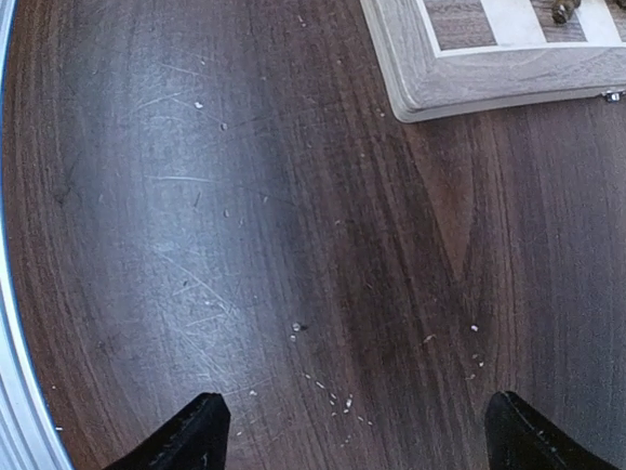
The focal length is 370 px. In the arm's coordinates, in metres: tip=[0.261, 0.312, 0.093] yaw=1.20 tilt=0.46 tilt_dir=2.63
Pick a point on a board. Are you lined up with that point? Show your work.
Board: pixel (487, 74)
Spot straight below the gripper: (345, 341)
Error right in the image ≈ 0.067 m
Error up in the image ≈ 0.124 m
Image right, in the arm's axes = (cos(yaw), sin(yaw)) = (cos(1.20), sin(1.20)) = (0.362, 0.932)
Image up, in the arm's axes = (-sin(yaw), cos(yaw)) = (-0.932, 0.362)
Move = error right × image right + error up × image up = 0.067 × (0.362, 0.932) + 0.124 × (-0.932, 0.362) = (-0.091, 0.107) m
New position = tip + move = (0.261, 0.312) + (-0.091, 0.107) = (0.170, 0.419) m
Distance to move = √((-0.091)² + 0.107²) = 0.140 m
Lined up (within 0.02 m)? 0.140 ≥ 0.02, so no
